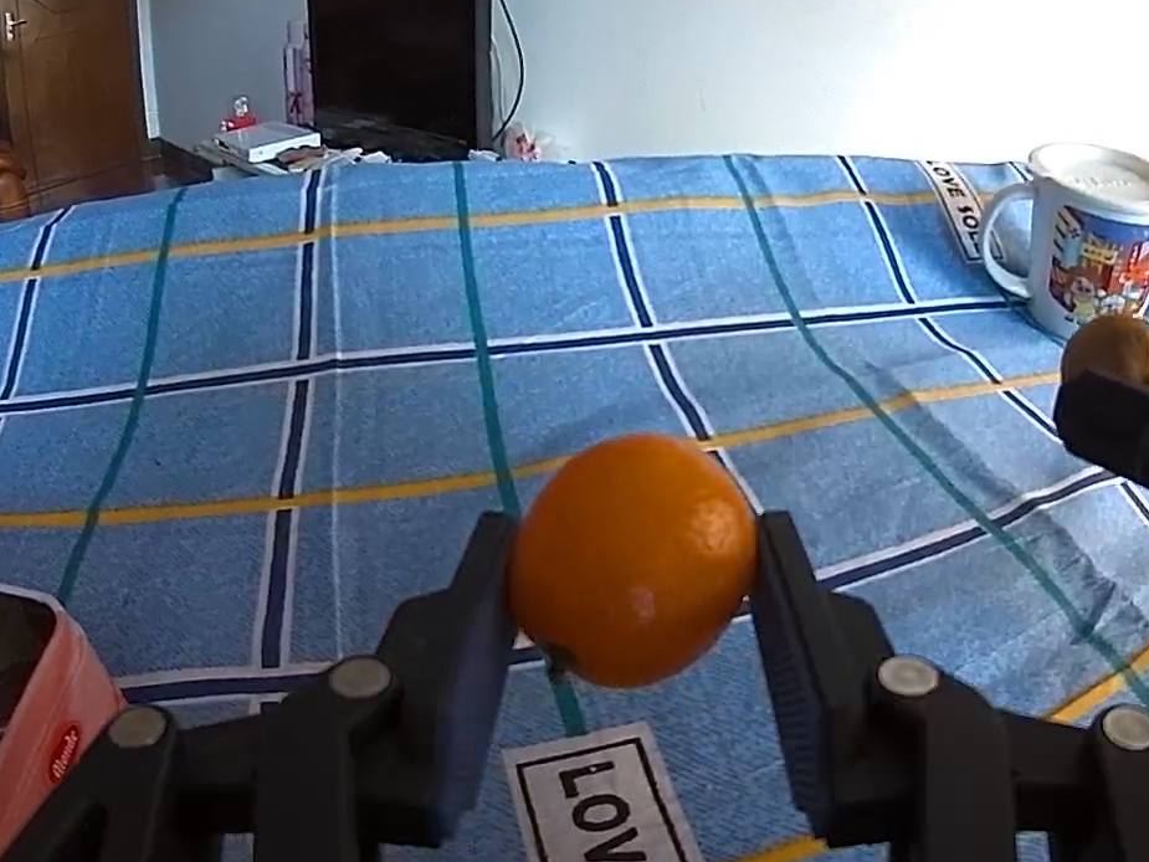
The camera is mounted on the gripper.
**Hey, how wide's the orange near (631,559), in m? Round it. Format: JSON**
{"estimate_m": 0.03}

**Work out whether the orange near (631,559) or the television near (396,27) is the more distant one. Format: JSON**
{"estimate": "television"}

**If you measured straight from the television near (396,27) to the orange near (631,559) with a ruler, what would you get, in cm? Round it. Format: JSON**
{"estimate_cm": 180}

